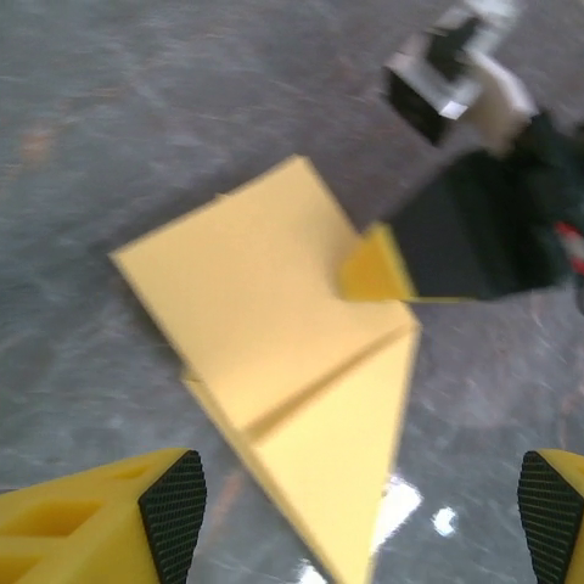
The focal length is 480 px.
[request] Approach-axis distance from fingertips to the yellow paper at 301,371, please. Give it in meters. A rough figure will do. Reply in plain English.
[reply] Ignoring sideways offset, the yellow paper at 301,371 is ahead of the fingertips along the gripper's pointing direction by 0.11 meters.
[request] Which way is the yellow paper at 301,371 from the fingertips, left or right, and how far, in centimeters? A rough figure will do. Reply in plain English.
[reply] The lateral move that lines the hand up with the yellow paper at 301,371 is 3 centimeters to the left.
